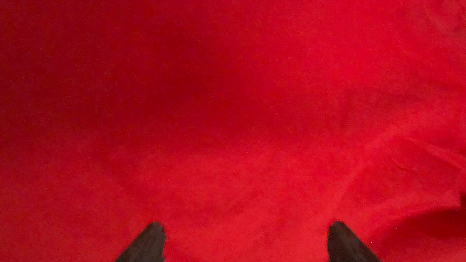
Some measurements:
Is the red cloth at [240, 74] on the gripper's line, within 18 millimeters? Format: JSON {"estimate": false}
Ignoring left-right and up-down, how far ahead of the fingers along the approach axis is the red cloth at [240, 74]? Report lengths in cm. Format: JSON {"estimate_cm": 7.9}
